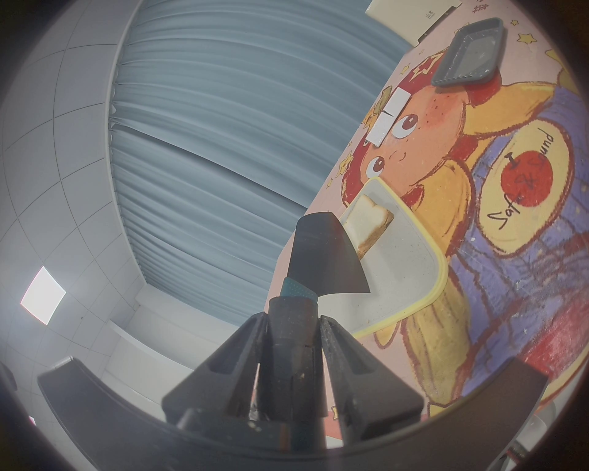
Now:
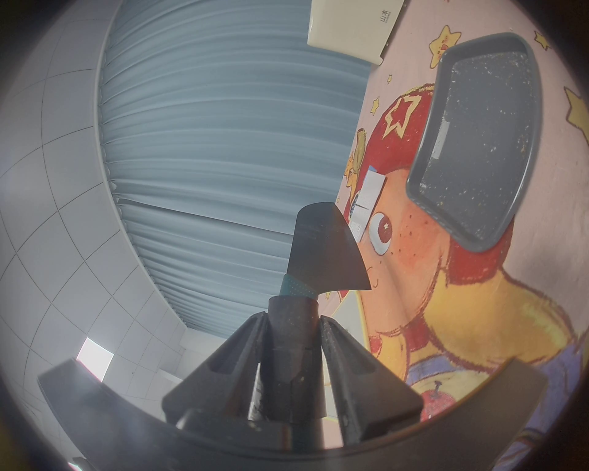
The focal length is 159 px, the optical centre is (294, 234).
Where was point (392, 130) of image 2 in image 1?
[419, 73]
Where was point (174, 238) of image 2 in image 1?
[159, 175]
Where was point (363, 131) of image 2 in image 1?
[389, 87]
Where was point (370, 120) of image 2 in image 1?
[398, 78]
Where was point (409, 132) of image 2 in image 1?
[432, 69]
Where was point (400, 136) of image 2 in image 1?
[425, 73]
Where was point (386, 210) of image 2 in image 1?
[411, 112]
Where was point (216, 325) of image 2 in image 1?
[179, 285]
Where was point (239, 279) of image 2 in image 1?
[214, 236]
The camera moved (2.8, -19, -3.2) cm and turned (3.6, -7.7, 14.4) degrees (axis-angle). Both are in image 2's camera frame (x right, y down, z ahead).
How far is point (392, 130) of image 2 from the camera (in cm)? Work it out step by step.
In image 1: (419, 73)
Lens distortion: too large to triangulate
Estimated depth ≈ 18.7 cm
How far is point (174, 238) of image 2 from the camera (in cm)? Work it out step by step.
In image 1: (159, 175)
Lens distortion: too large to triangulate
Estimated depth ≈ 133.6 cm
